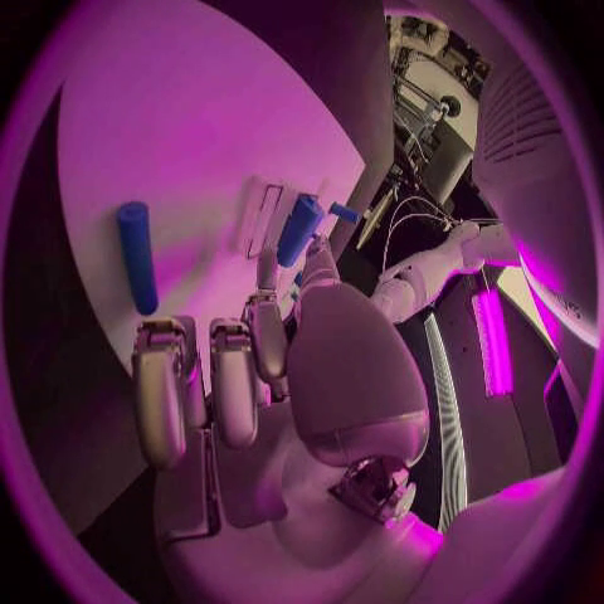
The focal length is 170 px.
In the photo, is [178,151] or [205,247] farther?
[205,247]

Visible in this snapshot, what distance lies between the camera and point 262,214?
0.400 ft

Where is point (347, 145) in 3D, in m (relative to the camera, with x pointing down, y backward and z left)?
(-0.164, -0.183, -0.066)

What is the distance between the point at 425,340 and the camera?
7.715 feet

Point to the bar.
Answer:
(136, 256)

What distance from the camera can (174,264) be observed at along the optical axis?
0.091 metres

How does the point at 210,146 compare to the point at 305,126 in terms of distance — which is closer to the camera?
the point at 210,146

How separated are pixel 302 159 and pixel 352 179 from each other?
185 millimetres

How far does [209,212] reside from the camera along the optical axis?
0.306ft

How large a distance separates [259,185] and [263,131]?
31mm

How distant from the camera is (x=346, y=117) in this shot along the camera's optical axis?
0.142 meters

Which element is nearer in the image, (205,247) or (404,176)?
(205,247)

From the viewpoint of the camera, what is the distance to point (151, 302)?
71 mm

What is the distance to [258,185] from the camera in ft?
0.356

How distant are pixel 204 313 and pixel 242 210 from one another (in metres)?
0.087

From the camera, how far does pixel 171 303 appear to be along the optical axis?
0.347ft

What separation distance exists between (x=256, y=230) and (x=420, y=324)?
3307mm

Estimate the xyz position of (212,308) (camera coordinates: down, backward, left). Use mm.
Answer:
(7, -156, 86)
